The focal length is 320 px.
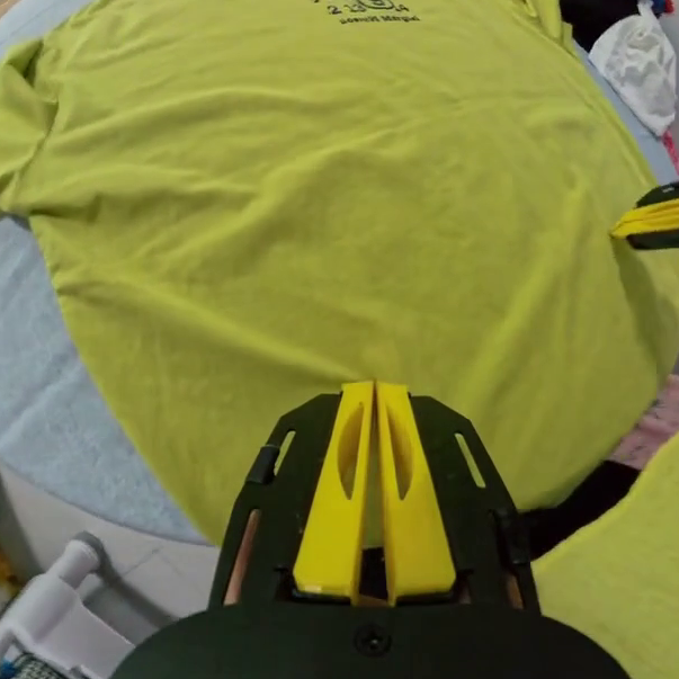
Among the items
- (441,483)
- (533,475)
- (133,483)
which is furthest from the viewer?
(533,475)

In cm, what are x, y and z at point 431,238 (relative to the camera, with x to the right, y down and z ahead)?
(5.7, -6.6, 19.3)

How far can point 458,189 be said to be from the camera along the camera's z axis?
20.3 cm

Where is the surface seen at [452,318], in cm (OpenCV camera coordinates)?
(7.0, -1.5, 19.2)

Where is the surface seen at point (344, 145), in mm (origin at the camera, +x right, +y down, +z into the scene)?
(0, -124, 186)

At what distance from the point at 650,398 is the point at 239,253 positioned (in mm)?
427

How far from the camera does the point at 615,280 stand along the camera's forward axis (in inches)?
9.47

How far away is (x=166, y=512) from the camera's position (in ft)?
0.48

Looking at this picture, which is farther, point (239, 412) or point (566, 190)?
point (566, 190)

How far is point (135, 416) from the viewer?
0.15 meters

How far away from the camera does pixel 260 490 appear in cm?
7.5

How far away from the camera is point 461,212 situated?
0.20 m

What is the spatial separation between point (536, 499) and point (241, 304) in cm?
26.4

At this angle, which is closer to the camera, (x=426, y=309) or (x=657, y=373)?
(x=426, y=309)

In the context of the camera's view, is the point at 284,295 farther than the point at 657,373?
No

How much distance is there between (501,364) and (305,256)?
0.14 meters

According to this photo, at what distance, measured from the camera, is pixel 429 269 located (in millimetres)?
191

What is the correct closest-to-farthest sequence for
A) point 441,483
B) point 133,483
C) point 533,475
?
point 441,483 → point 133,483 → point 533,475

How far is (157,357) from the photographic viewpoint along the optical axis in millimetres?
154

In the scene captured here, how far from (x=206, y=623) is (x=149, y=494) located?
135 mm

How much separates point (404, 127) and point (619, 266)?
252 millimetres

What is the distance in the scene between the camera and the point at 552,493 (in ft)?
0.70

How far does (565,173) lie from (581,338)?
161 mm
